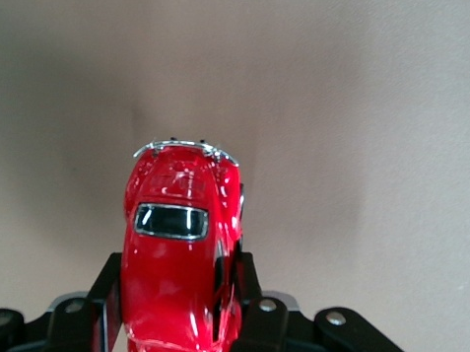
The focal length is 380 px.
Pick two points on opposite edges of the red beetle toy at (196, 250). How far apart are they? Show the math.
True span ≈ 4.2 cm
Edge pixels: (124, 249), (237, 251)
Apparent span = √((237 − 124)² + (251 − 249)²) = 113 px
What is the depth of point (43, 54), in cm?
18.1
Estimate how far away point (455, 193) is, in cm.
15.1
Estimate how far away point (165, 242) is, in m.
0.12
